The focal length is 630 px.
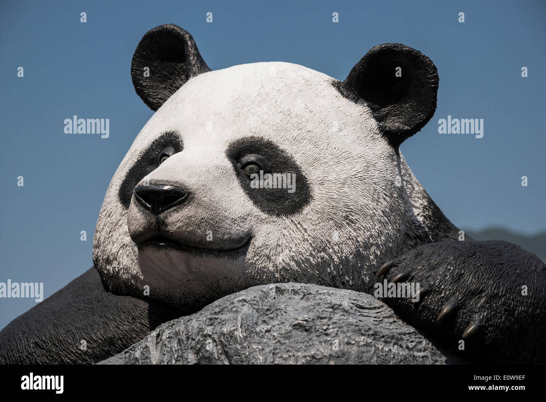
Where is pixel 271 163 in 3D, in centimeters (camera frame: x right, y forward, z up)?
(-1, 332, 20)

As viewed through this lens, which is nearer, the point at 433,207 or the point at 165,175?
the point at 165,175

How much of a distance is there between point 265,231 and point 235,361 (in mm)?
778

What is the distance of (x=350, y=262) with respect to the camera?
10.6 ft

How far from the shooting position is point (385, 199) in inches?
133

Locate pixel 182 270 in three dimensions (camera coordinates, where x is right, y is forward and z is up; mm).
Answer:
(-449, 3160, -347)

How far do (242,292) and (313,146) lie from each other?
37.2 inches

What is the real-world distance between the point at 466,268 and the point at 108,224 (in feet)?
6.31

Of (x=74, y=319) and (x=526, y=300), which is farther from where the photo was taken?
(x=74, y=319)

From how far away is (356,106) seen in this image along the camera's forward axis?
366 cm

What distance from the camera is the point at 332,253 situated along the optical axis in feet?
10.5

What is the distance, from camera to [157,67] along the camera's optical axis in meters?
4.27

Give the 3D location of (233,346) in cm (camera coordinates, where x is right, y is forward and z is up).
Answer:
(-16, 262, -60)

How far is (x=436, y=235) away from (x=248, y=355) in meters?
1.60

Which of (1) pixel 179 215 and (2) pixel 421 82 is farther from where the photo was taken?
(2) pixel 421 82

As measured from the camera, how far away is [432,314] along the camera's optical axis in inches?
109

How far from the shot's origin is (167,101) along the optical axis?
3.93 m

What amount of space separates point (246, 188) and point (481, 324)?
1.29 meters

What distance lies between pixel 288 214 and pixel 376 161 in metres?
0.61

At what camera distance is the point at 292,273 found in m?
3.19

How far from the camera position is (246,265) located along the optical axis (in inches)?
124
